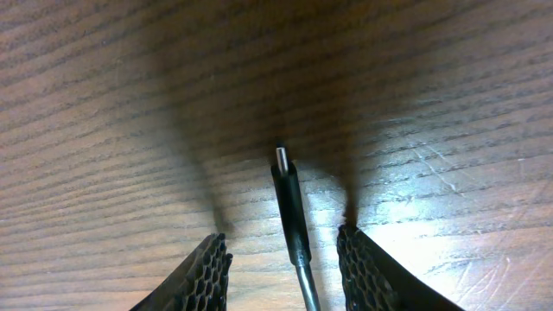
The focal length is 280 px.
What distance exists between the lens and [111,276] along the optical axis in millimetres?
125

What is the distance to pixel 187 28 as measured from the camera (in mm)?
64

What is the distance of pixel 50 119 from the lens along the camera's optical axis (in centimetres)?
8.3

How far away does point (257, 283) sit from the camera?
0.115 metres

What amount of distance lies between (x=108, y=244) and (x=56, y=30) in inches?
3.22

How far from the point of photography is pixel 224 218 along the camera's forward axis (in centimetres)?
9.6

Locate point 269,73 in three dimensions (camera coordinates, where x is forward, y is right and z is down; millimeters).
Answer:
(68, -1, -19)

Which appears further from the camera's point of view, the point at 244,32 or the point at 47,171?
the point at 47,171

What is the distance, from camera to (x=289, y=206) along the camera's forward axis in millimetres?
81

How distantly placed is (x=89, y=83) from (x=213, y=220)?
2.20 inches

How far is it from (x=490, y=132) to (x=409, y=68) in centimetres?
2.7

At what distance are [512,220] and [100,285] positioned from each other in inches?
6.52

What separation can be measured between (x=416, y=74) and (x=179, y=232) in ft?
0.300

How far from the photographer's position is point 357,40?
2.41 inches

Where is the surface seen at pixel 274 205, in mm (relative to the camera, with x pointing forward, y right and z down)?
(90, 0, 16)

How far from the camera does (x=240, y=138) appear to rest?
7.8 cm

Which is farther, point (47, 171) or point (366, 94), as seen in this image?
point (47, 171)

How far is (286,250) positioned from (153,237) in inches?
2.00

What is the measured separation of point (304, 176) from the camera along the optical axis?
0.083 m

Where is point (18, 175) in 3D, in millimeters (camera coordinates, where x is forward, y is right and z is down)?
(97, -89, 8)
